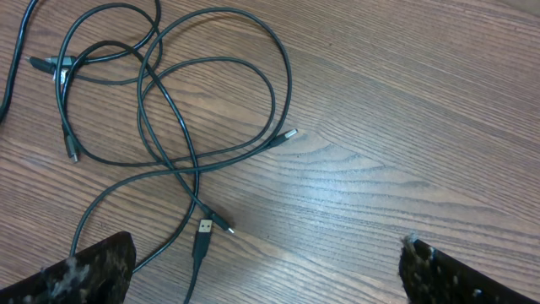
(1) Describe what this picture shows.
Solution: Several dark cables with metal-tipped connectors lie loosely tangled on a wood-grain surface, with two dark gripper fingers showing at the bottom edge.
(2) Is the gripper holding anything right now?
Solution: No, nothing can be seen held between the gripper's two fingers.
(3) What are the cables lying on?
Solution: A brown wood-grain surface
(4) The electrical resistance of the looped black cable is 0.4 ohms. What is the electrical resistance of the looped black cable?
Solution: 0.4 ohms
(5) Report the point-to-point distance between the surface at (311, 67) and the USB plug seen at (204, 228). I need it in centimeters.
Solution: 21.1 cm.
